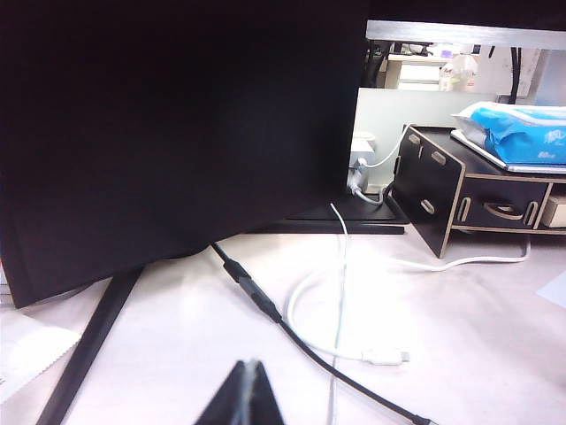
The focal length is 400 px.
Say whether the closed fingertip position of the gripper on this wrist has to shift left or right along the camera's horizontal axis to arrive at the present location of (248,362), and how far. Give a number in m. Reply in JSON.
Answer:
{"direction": "left", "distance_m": 0.025}

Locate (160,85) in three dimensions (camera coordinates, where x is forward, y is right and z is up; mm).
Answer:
(309, -100, 98)

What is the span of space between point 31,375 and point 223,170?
0.222m

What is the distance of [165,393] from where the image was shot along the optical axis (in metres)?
0.294

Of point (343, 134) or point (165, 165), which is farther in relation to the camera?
point (343, 134)

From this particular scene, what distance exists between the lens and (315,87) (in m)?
0.414

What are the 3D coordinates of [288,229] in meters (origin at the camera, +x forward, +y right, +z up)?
(0.531, -0.002, -0.022)

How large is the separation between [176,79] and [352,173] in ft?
1.227

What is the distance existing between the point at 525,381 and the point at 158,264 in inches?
14.31

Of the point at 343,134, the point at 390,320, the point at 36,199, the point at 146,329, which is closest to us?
the point at 36,199

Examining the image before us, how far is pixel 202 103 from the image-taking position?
13.31 inches

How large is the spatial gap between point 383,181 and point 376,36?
0.286 m

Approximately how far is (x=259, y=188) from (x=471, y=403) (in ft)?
0.874

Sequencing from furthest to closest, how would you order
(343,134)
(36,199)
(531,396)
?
(343,134) > (531,396) > (36,199)

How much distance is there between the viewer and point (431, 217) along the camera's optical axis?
0.508 m

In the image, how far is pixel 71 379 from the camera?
0.960 feet

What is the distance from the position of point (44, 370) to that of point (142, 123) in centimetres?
20.0

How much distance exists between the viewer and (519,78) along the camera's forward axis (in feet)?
1.956

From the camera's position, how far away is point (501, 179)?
44.7cm

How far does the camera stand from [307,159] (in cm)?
45.1

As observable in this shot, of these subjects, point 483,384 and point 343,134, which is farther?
point 343,134

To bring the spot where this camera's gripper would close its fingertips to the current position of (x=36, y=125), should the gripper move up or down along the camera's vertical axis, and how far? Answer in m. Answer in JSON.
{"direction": "up", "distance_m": 0.096}

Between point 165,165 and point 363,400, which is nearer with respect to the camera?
point 363,400

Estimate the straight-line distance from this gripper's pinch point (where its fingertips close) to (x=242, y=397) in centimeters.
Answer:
0.6

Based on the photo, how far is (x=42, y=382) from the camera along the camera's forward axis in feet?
0.961

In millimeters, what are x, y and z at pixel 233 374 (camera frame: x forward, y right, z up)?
(311, -44, -125)

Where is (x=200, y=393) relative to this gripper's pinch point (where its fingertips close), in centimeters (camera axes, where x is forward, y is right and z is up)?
(20.0, -5.7, -9.4)
